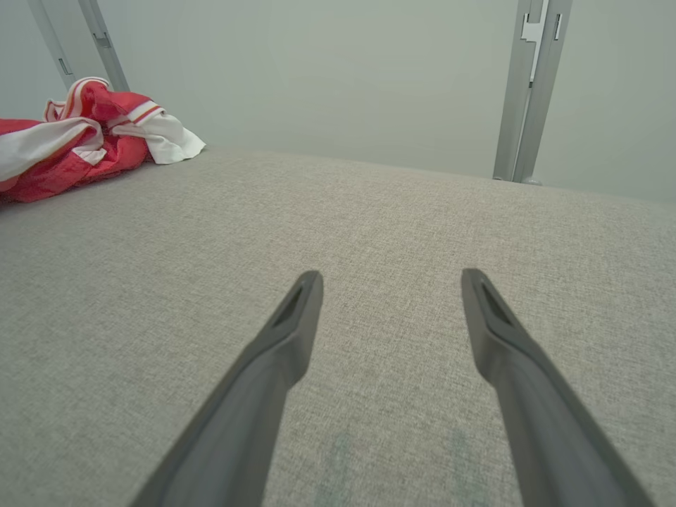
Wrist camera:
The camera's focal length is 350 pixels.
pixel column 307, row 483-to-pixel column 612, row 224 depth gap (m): 0.11
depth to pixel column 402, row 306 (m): 0.19
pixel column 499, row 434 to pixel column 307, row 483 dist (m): 0.08
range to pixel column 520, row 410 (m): 0.07
